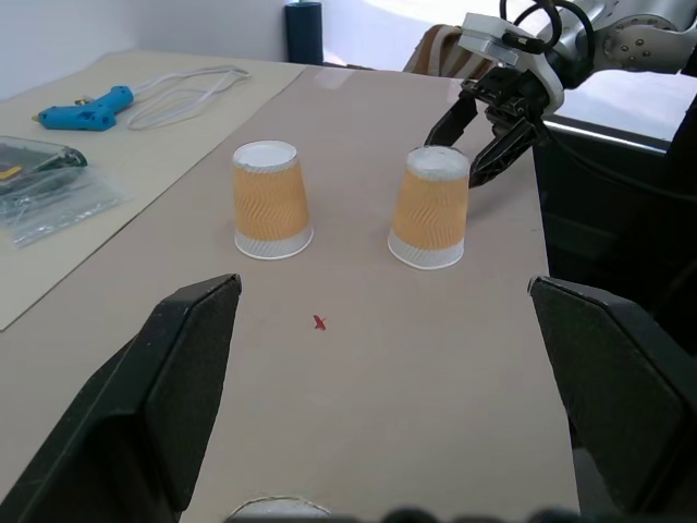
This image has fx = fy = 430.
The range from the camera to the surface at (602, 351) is 7.5 cm.
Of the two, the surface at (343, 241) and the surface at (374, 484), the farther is the surface at (343, 241).
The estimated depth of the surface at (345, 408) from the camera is 26.2 cm.
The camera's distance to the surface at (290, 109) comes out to 63.7 cm.
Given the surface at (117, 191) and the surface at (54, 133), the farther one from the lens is the surface at (54, 133).
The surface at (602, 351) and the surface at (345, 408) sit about 20.6 cm from each other.
